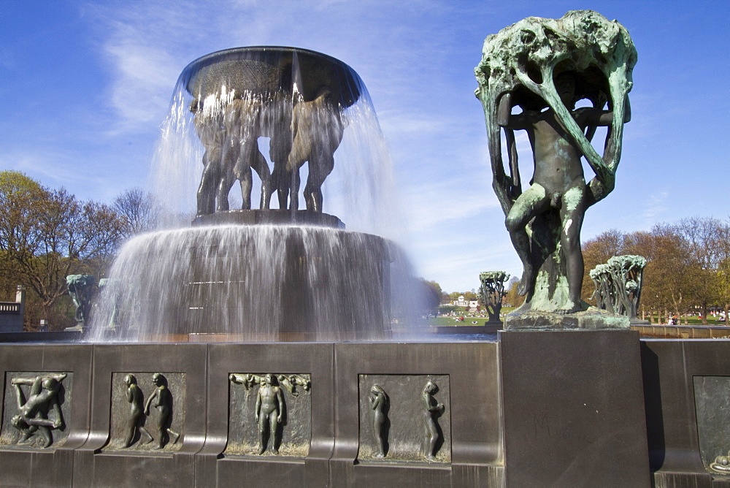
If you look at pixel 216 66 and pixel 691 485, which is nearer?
pixel 691 485

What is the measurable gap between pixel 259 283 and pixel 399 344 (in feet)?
13.7

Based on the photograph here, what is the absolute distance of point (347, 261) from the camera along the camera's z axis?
9305mm

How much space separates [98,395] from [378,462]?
2.71 m

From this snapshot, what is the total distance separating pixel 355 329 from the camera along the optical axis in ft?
30.9

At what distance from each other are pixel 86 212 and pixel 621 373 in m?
45.6

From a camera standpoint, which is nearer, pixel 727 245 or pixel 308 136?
pixel 308 136

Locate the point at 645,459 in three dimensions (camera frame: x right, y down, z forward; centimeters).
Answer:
(206, 158, 416)

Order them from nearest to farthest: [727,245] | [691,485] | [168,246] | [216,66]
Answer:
[691,485] < [168,246] < [216,66] < [727,245]

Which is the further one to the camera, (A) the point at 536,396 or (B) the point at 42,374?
(B) the point at 42,374

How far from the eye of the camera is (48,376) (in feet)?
17.9

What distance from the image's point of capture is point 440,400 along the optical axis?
4.70 m

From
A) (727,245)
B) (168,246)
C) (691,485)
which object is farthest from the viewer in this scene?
(727,245)

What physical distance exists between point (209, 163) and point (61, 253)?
122 ft

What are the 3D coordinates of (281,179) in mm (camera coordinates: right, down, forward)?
(-1639, -1267, 11117)

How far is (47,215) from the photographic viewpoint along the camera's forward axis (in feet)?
135

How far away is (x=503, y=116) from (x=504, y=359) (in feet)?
7.36

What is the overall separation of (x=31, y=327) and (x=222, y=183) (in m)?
37.4

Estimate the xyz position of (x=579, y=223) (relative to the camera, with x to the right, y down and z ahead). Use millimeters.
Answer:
(1888, -183, 4996)

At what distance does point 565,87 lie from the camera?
17.7ft

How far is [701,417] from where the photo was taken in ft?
14.6

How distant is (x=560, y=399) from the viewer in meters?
4.29

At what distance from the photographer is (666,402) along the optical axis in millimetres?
4449
